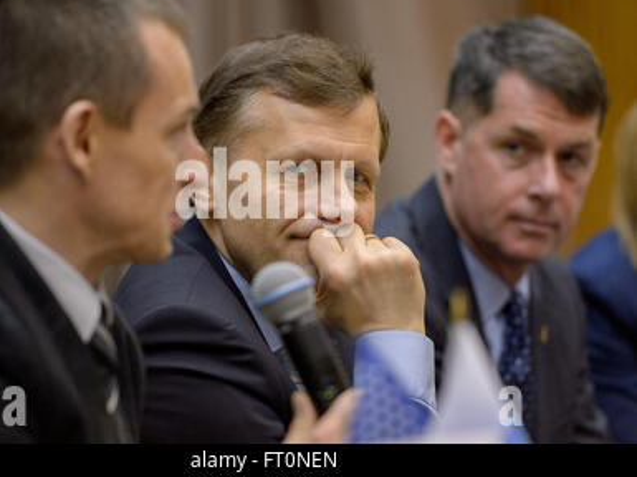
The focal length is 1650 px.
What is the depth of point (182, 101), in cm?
119.9
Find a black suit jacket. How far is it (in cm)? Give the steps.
Location: (546, 318)
Edge pixels: (397, 202), (606, 438)
Size in pixels = √((606 - 397)² + (438 - 202)²) = 315 px
Physical size ≈ 35.3 cm
Depth = focal length × physical size / size in pixels = 1650 × 35.3 / 315 = 184.9 cm
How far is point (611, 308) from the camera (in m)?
2.09
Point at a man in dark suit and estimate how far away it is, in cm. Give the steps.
Location: (515, 214)
Edge pixels: (505, 22), (535, 439)
Size in pixels = √((535 - 505)² + (439 - 22)²) = 418 px
Physical size ≈ 47.3 cm
Depth = focal length × physical size / size in pixels = 1650 × 47.3 / 418 = 186.7 cm
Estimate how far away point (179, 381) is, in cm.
133.7
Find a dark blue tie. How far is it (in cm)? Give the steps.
Location: (518, 356)
Edge pixels: (512, 292), (528, 429)
Size in pixels = √((528 - 512)² + (429 - 292)²) = 138 px
Physical size ≈ 15.3 cm
Depth = focal length × physical size / size in pixels = 1650 × 15.3 / 138 = 182.9 cm
